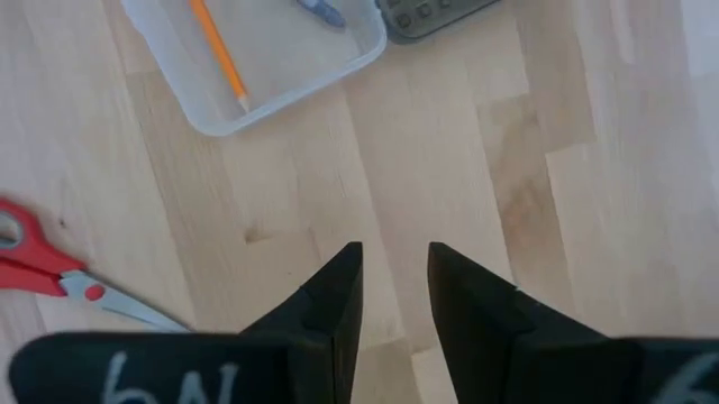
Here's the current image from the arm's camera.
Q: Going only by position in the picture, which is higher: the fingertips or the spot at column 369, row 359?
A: the fingertips
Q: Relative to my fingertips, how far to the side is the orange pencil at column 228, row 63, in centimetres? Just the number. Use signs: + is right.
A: -10.1
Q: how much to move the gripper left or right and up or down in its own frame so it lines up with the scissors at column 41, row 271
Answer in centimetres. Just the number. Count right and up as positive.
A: -21.5, -6.6
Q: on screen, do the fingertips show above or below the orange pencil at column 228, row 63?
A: below
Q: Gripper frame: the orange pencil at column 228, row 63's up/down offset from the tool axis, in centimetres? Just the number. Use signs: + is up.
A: 5.8
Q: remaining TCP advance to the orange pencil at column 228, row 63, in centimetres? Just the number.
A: 16.9
